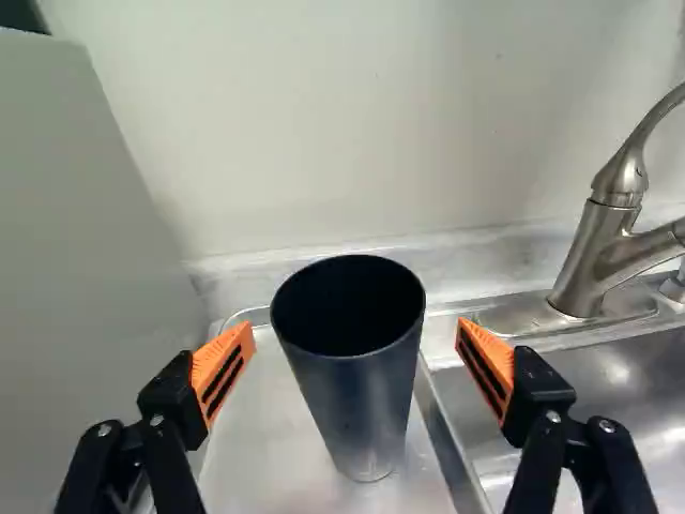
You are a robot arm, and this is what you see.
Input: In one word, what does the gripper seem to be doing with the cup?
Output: Grasping
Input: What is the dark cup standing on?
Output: A shiny metal tray-like surface
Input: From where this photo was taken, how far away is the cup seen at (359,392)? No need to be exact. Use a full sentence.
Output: The distance between the lens and the cup seen at (359,392) is 13 centimeters.
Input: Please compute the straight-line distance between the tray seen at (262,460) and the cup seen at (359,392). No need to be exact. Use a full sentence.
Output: Going straight from the tray seen at (262,460) to the cup seen at (359,392) covers 17 centimeters.
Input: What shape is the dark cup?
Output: It is a tall, round cup that narrows toward the bottom.
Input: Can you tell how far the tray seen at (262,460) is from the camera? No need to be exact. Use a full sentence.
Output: The image puts the tray seen at (262,460) at a depth of 23 centimeters.
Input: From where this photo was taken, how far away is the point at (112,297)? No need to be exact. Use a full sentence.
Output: Relative to the camera, the point at (112,297) sits at a depth of 20 centimeters.
